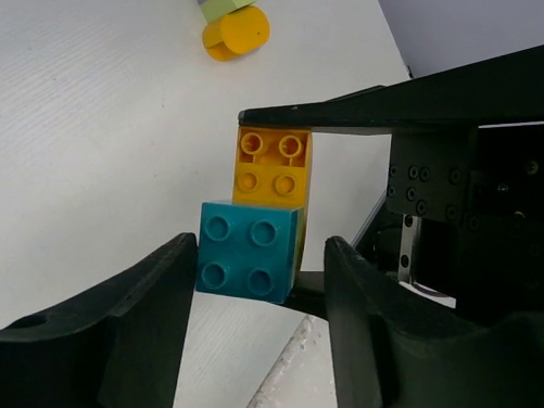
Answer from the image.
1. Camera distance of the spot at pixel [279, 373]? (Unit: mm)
It's about 476 mm away.
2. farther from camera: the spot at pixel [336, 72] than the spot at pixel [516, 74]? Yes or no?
yes
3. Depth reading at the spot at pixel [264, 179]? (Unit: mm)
About 176 mm from the camera.
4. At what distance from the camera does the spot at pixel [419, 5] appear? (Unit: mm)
About 624 mm from the camera.
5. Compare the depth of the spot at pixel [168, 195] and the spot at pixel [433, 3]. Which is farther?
The spot at pixel [433, 3] is the farther one.
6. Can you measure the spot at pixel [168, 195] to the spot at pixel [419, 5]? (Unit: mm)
roughly 491 mm
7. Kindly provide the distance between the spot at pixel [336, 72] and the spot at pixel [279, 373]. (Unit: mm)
Around 372 mm, point to point.
